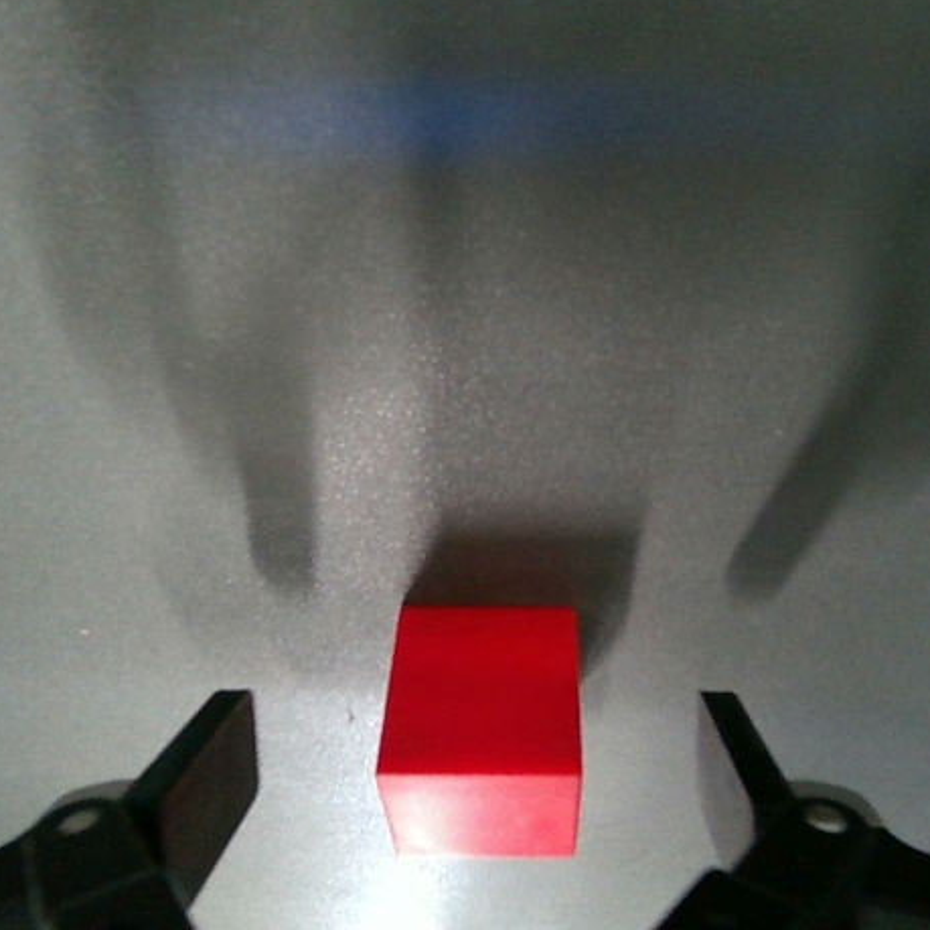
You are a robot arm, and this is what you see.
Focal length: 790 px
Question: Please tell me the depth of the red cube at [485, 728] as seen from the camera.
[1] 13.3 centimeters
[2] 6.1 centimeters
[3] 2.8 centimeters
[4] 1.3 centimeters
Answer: [1]

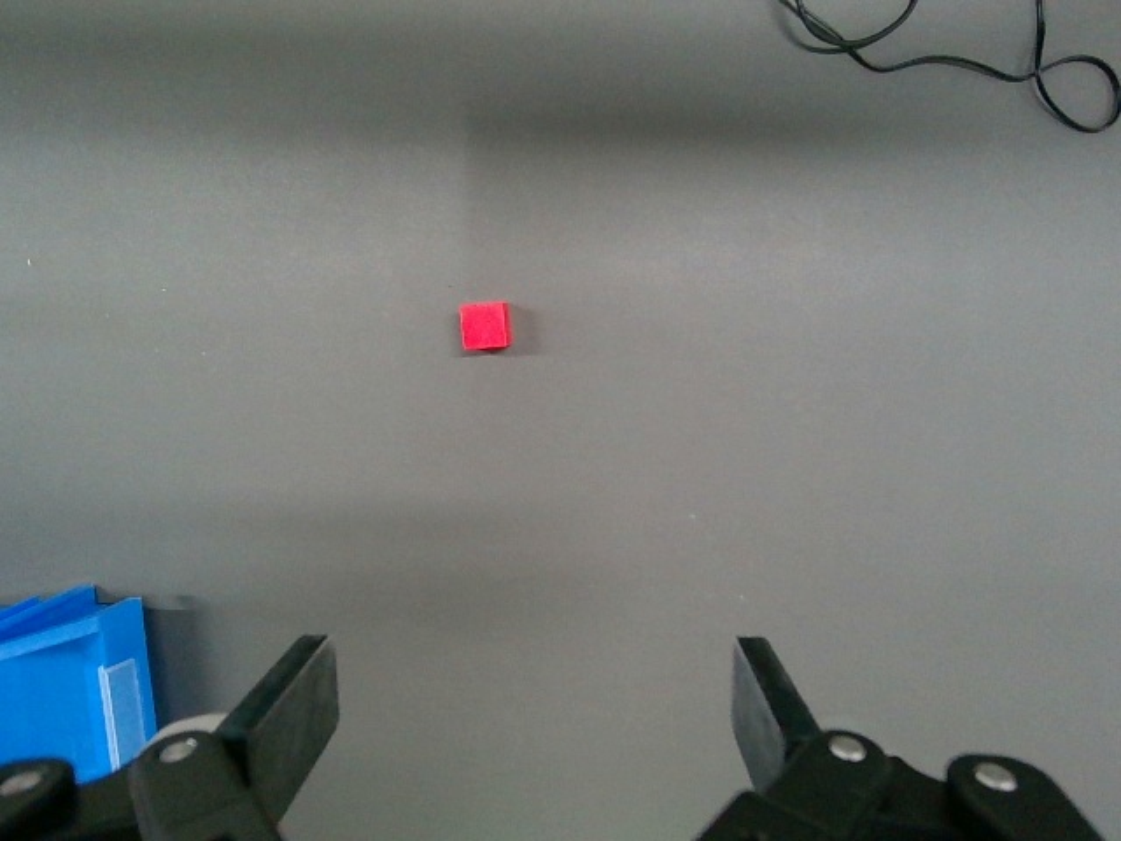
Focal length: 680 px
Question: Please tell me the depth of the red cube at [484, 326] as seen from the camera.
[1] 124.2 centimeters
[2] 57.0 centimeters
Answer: [2]

